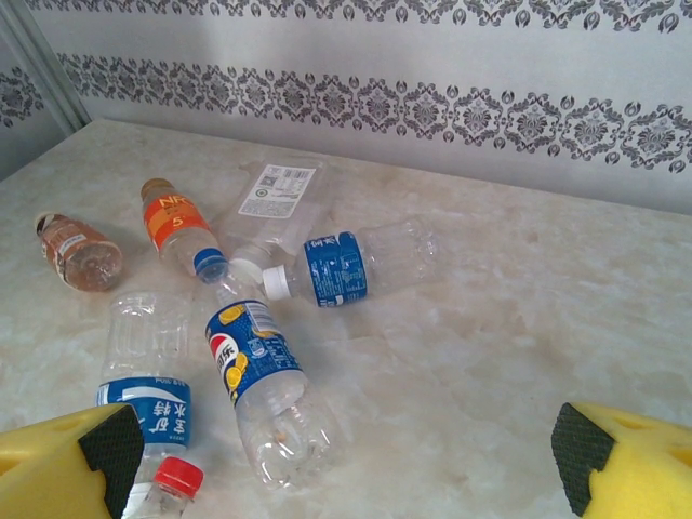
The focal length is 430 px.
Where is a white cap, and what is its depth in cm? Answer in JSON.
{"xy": [277, 291], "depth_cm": 37.9}
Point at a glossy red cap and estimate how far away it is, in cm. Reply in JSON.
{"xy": [178, 475], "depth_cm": 27.3}
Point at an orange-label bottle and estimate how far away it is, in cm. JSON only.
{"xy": [171, 213], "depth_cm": 43.2}
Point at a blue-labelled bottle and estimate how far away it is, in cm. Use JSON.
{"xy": [289, 429], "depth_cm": 28.1}
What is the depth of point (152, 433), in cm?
28.9
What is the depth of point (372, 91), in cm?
51.3
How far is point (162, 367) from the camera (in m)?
0.320
